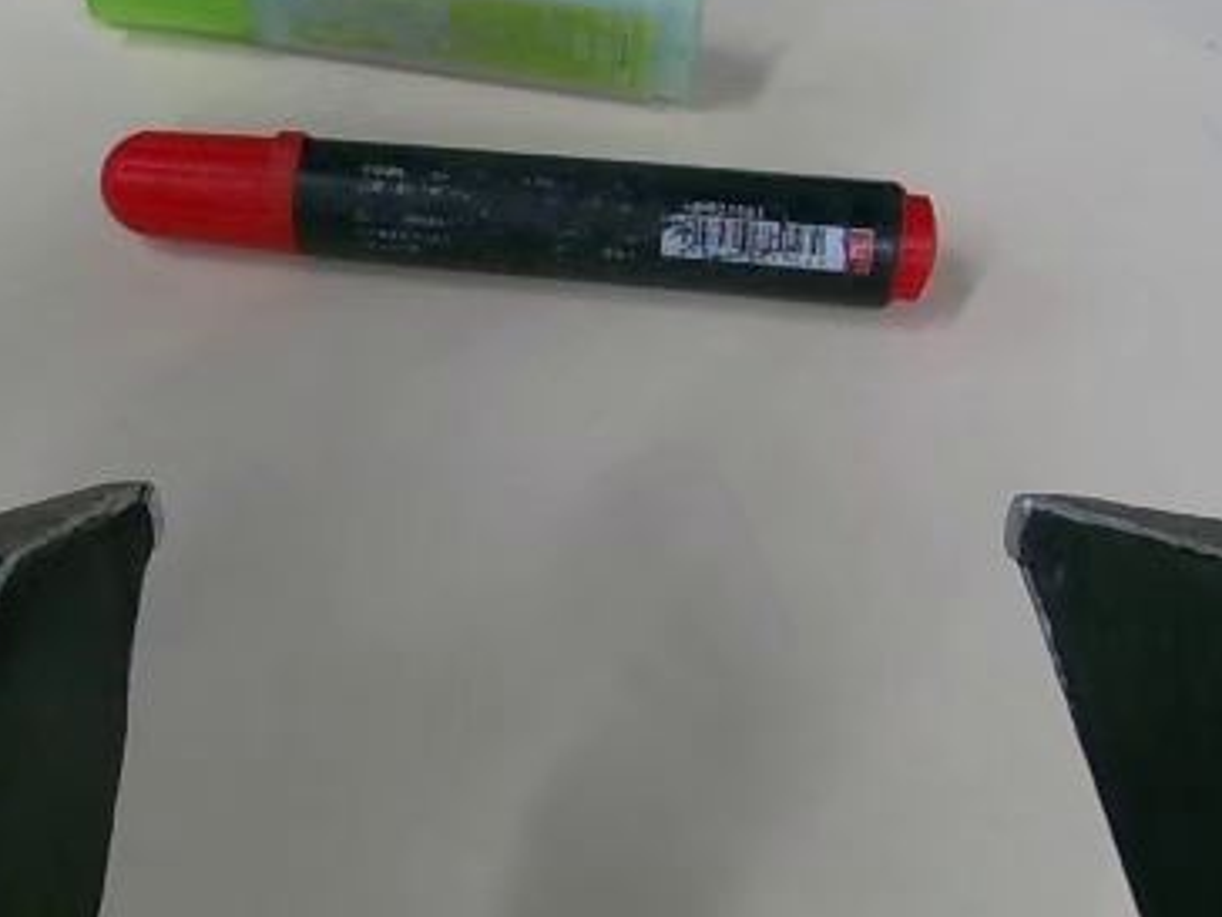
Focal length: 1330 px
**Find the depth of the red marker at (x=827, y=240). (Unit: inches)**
About 7.7 in

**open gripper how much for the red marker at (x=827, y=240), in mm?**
About 17 mm

